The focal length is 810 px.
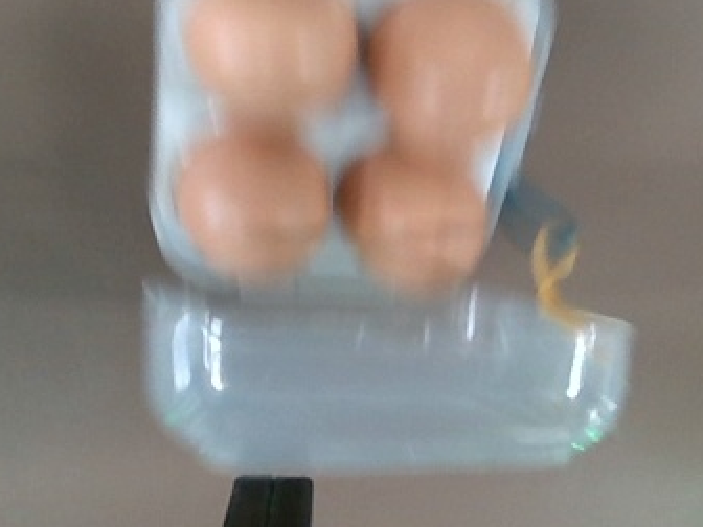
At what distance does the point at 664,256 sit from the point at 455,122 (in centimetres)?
14.4

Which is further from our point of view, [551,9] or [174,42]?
[551,9]

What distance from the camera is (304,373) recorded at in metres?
0.255

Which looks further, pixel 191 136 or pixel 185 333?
pixel 185 333

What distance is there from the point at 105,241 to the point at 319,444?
96 mm

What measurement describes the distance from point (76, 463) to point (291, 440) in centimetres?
12.5

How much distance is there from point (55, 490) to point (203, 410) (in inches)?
5.00

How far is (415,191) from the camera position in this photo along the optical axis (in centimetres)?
23.4

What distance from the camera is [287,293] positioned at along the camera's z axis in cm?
25.9

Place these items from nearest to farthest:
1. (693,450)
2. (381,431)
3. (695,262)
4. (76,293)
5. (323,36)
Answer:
(323,36) → (381,431) → (76,293) → (695,262) → (693,450)

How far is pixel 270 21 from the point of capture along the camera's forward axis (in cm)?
19.9

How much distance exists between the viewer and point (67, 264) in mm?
267

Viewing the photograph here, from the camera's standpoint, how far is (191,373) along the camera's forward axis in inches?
9.55

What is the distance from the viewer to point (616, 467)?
1.294 ft

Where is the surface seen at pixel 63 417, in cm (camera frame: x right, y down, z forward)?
(-10.9, 5.8, 30.6)

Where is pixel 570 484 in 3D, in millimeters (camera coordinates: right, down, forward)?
(103, 104, 394)

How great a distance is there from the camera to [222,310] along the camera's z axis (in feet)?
0.833

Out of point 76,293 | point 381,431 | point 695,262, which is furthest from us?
point 695,262

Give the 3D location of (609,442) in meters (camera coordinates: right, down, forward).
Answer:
(0.118, 0.082, 0.381)

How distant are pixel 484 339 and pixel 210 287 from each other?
0.095 metres

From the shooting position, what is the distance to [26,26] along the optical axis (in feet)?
0.717

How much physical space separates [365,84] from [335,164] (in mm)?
26

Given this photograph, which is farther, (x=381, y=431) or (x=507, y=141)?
(x=381, y=431)
